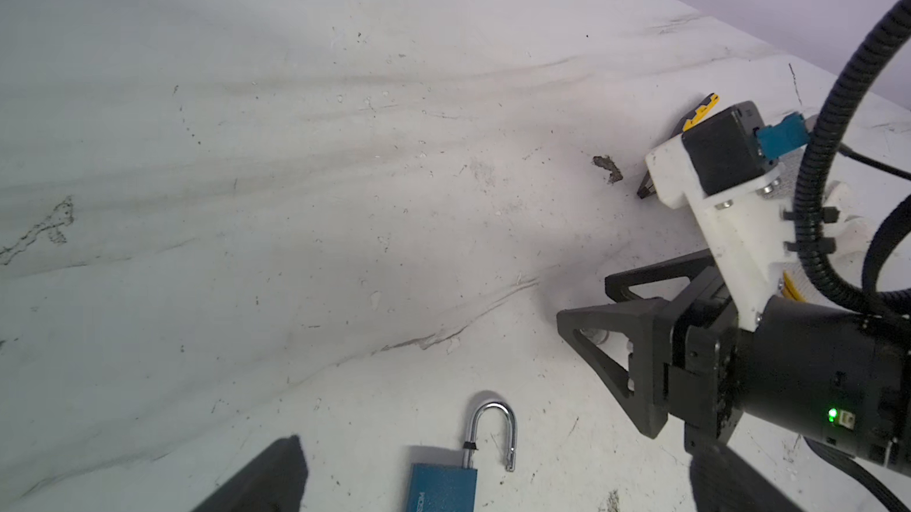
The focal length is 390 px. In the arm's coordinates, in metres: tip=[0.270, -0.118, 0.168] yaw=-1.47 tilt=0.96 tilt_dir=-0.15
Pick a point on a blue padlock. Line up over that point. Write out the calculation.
Blue padlock: at (438, 503)
Going straight down, the gripper lands at: (405, 455)
Gap right in the image ~ 0.018 m
Gap up in the image ~ -0.021 m
Image right, in the arm's axes = (cos(yaw), sin(yaw)) = (cos(-1.47), sin(-1.47)) = (0.101, -0.995)
Image up, in the arm's axes = (-sin(yaw), cos(yaw)) = (0.995, 0.101)
Move = gap right * image right + gap up * image up = 0.018 * (0.101, -0.995) + (-0.021) * (0.995, 0.101) = (-0.019, -0.020) m
New position = tip + move = (0.270, -0.118) + (-0.019, -0.020) = (0.251, -0.138) m
Distance to move = sqrt((-0.019)**2 + (-0.020)**2) = 0.028 m
Already lined up (within 0.02 m)? 0.028 >= 0.02, so no
